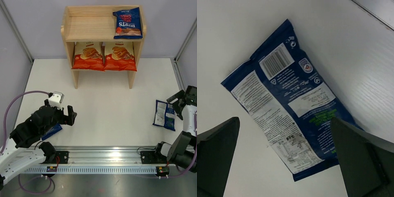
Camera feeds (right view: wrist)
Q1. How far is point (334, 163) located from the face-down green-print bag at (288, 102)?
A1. 10.6 cm.

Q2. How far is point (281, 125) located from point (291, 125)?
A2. 1.4 cm.

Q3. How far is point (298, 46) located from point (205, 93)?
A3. 18.8 cm.

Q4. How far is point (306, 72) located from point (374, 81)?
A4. 8.6 cm.

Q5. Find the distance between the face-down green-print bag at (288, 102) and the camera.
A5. 21.6 cm.

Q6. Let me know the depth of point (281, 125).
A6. 22.7 cm.

